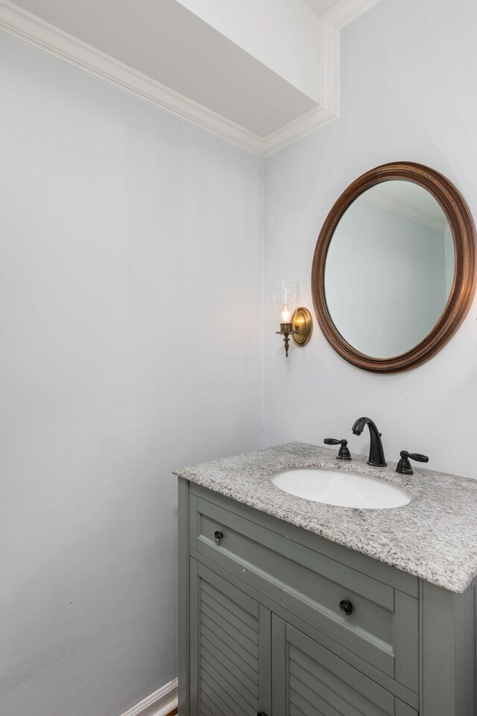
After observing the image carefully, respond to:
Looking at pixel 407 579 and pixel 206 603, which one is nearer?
pixel 407 579

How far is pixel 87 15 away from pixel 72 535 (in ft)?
5.60

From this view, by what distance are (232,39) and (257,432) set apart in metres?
1.59

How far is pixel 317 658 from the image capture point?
0.91 meters

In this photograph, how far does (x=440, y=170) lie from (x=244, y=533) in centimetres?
132

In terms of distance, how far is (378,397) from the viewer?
1458mm

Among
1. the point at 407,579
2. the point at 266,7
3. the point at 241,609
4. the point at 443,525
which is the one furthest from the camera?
the point at 266,7

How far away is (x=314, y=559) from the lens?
36.4 inches

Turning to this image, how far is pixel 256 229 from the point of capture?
1.95 m

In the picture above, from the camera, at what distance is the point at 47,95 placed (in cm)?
130

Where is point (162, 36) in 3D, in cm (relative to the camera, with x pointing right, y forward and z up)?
(-26, 131, 109)

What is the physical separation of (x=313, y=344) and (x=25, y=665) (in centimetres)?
152

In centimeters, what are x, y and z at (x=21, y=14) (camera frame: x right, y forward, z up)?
(-68, 122, 108)

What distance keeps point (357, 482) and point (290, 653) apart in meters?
0.54

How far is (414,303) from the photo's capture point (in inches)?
53.0

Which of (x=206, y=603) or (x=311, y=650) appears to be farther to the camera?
(x=206, y=603)

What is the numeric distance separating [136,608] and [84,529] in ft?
1.31

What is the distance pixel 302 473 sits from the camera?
1.40m

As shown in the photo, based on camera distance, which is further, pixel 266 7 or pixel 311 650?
pixel 266 7

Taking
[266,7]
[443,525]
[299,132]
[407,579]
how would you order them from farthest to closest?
[299,132]
[266,7]
[443,525]
[407,579]

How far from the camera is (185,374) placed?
1.65m

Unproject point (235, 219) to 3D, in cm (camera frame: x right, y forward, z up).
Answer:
(-1, 186, 66)

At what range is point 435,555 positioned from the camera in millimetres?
747
